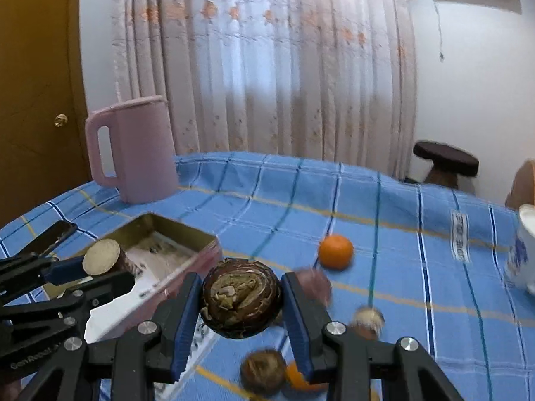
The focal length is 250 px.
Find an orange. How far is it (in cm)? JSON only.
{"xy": [335, 249], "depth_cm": 29.1}
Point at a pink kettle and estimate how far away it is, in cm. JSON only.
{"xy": [138, 124], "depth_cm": 44.3}
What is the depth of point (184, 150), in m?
1.147
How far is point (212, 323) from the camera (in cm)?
9.8
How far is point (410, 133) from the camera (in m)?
1.914
